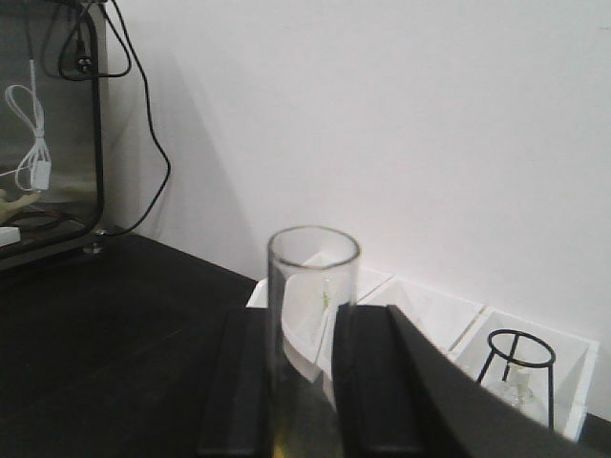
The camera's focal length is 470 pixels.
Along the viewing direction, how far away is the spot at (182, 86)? 1054 mm from the camera.
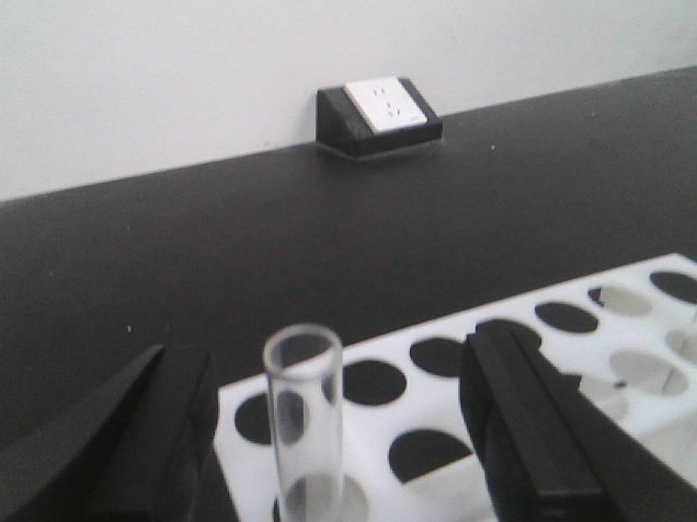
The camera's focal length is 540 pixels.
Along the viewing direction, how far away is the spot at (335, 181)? 591 mm from the camera.
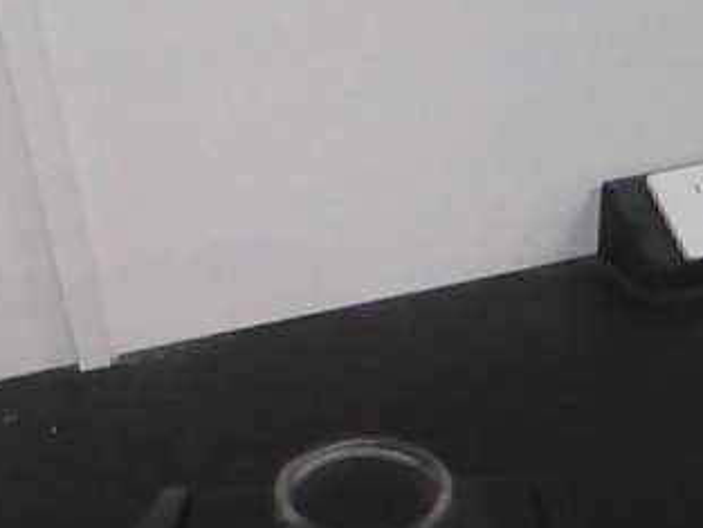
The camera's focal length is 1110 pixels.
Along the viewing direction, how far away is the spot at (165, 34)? 775 mm from the camera.
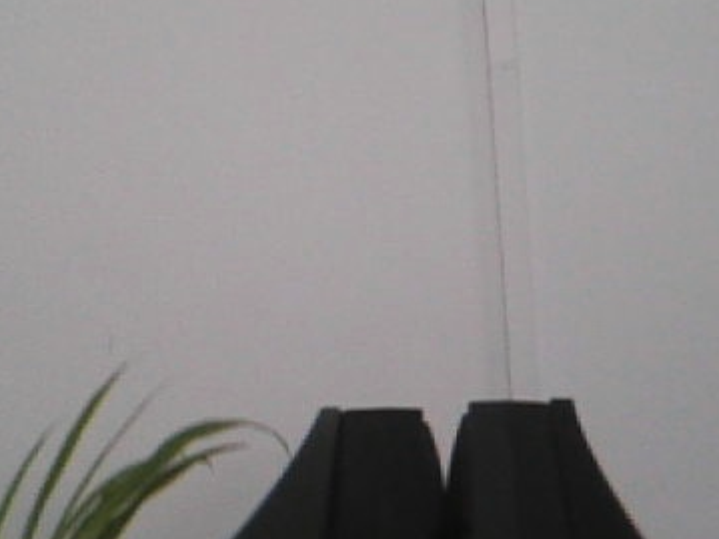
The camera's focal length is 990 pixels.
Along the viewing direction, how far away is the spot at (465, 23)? 880 mm from the camera.
